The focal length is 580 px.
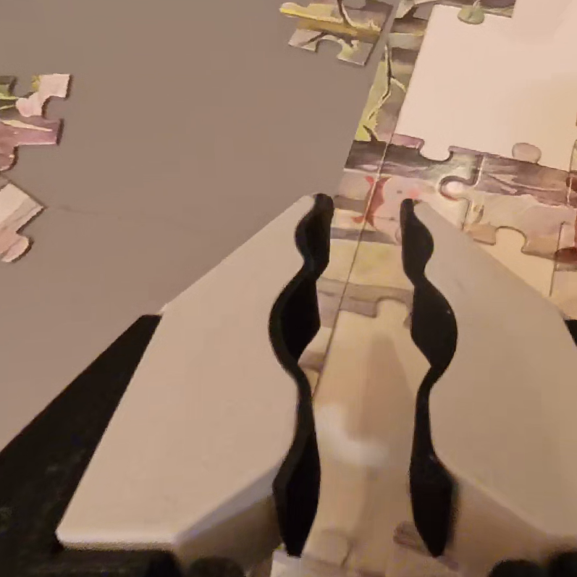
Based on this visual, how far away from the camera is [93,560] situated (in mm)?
67

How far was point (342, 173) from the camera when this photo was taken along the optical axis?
20.0 centimetres

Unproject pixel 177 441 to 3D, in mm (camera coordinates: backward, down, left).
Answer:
(-79, 19, 14)

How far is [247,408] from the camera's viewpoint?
0.082 meters

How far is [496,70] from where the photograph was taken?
0.209 metres

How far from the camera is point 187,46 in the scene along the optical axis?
228mm

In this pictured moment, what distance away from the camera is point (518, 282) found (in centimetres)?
10.0

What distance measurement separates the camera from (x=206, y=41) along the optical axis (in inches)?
8.99

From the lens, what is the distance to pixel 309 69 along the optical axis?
218mm

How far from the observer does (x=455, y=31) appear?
8.57 inches

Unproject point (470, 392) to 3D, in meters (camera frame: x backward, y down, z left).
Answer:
(-0.080, 0.015, -0.026)
